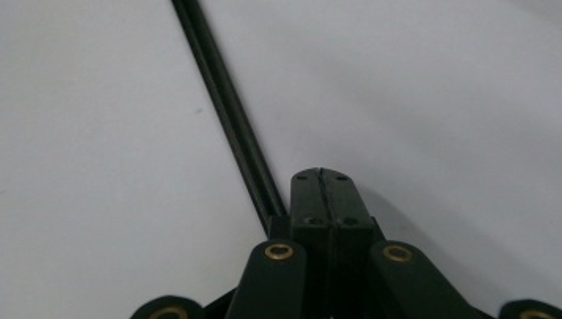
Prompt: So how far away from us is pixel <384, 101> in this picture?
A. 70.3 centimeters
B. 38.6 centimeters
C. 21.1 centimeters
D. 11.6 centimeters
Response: D. 11.6 centimeters

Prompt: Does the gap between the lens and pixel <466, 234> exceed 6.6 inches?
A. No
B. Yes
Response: A. No

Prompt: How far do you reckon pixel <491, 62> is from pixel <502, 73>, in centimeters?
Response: 0.5 centimeters

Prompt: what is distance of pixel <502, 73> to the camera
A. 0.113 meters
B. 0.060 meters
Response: A. 0.113 meters

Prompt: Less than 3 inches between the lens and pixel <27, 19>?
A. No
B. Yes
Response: A. No

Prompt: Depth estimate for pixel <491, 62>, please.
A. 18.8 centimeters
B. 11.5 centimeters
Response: B. 11.5 centimeters

